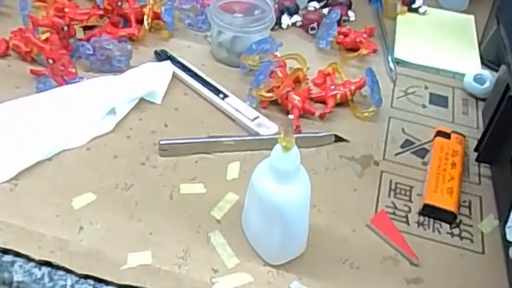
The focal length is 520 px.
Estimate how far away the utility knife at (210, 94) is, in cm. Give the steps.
Opposite edges: (153, 51), (271, 134)
Actual size parallel to the image plane ≈ 11.1 cm
Size in pixels = sqrt((271 - 153)^2 + (134 - 51)^2) = 144 px
Distance from the camera = focal length * actual size / size in pixels = 520 * 11.1 / 144 = 40.1 cm
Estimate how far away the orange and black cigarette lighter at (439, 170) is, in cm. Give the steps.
Opposite edges: (454, 130), (438, 220)
Actual size parallel to the image plane ≈ 6.4 cm
Size in pixels = sqrt((454 - 438)^2 + (220 - 130)^2) = 91 px
Distance from the camera = focal length * actual size / size in pixels = 520 * 6.4 / 91 = 36.6 cm
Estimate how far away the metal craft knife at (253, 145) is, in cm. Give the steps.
Opposite edges: (157, 148), (343, 137)
Actual size parallel to the image plane ≈ 13.2 cm
Size in pixels = sqrt((343 - 157)^2 + (148 - 137)^2) = 186 px
Distance from the camera = focal length * actual size / size in pixels = 520 * 13.2 / 186 = 36.9 cm
